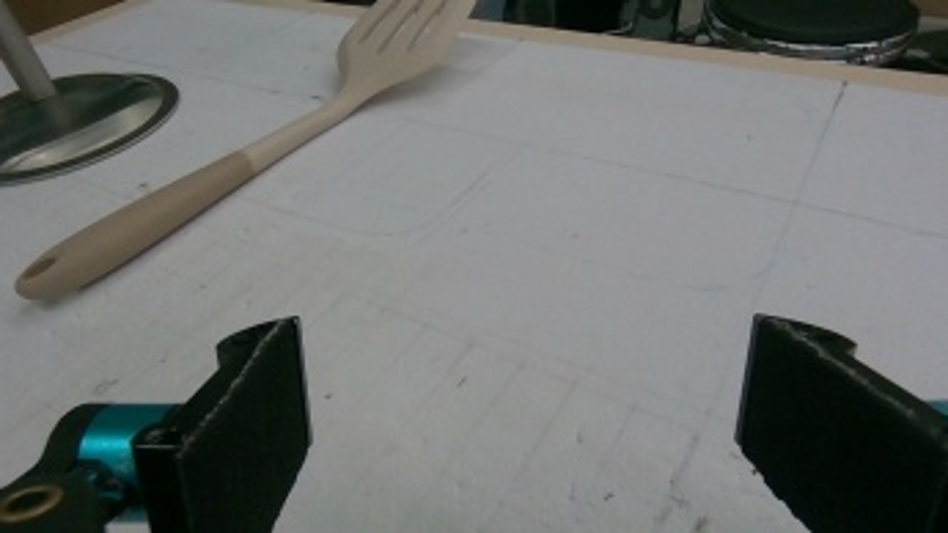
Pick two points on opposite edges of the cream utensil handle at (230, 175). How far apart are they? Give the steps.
Actual size ~ 19.2 cm
Opposite edges: (21, 292), (352, 108)
Size in pixels = sqrt((352 - 21)**2 + (292 - 108)**2) = 379 px
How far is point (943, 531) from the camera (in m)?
0.066
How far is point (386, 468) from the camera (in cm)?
17.8
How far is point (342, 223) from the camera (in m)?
0.270
